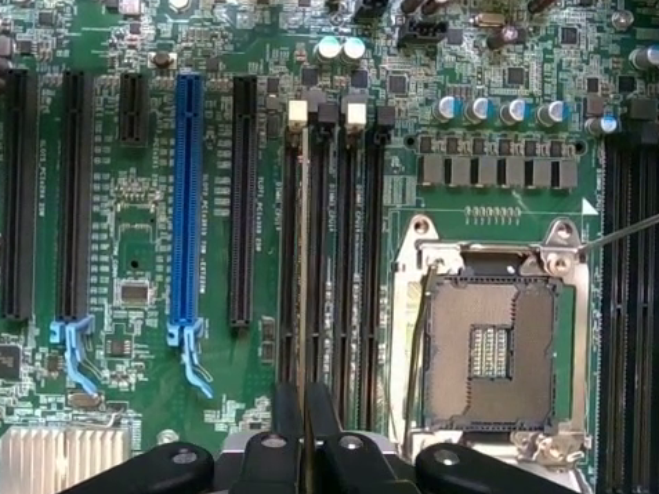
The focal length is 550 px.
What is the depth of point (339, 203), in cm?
20.5
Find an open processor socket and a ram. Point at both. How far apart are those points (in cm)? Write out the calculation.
Open processor socket: pixel (496, 342), depth ≈ 20.7 cm
Ram: pixel (303, 272), depth ≈ 20.0 cm
Difference across the image ≈ 8.0 cm
Depth difference = 20.7 - 20.0 = 0.7 cm
Straight-line distance = √(difference across the image² + depth difference²) = √(8.0² + 0.7²) = 8.0 cm
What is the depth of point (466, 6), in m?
0.209
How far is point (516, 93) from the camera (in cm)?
21.0
